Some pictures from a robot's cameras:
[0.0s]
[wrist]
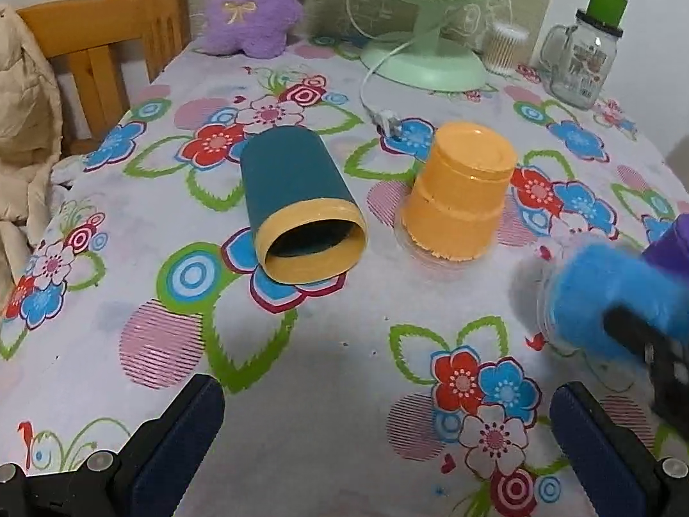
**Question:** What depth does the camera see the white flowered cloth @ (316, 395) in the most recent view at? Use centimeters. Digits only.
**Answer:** 20.4

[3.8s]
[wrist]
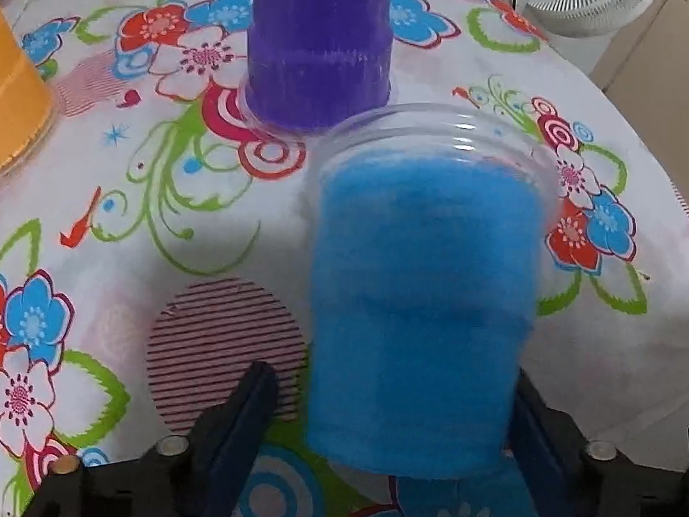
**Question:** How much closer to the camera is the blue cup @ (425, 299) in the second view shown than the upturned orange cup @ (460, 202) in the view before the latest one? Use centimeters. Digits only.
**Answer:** 14.7

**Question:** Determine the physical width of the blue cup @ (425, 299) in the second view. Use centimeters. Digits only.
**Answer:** 5.9

